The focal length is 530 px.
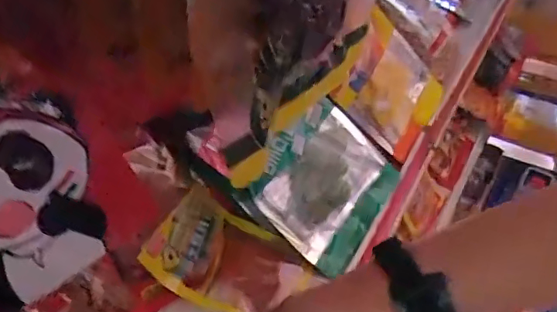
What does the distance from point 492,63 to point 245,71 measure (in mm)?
1236

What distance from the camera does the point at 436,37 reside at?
0.81 metres

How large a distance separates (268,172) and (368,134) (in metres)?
0.16

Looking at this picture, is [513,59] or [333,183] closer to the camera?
[333,183]

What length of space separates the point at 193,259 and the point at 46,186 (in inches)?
13.65

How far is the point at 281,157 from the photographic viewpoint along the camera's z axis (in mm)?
567

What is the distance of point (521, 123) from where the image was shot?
1635 mm

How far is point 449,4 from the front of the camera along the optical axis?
100.8cm

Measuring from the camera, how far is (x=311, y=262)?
0.55m

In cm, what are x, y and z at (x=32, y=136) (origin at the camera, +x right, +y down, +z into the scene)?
(-8.7, -0.7, 18.8)

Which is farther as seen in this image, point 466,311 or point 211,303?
point 211,303

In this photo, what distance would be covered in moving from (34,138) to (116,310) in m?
0.30

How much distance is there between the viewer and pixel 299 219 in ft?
1.85

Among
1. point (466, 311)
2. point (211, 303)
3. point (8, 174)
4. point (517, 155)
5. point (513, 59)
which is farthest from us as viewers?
point (517, 155)

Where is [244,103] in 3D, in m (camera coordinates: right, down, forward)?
(-0.015, -0.023, 0.232)

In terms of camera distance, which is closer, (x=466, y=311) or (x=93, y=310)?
(x=466, y=311)

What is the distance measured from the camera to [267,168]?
0.56m

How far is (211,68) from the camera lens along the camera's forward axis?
227 millimetres

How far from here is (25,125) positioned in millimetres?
186

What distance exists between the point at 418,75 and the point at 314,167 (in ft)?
0.84

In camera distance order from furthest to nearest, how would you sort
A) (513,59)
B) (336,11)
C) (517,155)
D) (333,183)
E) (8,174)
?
(517,155)
(513,59)
(333,183)
(336,11)
(8,174)

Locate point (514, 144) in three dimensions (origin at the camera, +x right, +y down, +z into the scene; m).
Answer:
(0.744, -0.038, 1.671)

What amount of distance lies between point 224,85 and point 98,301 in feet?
0.97
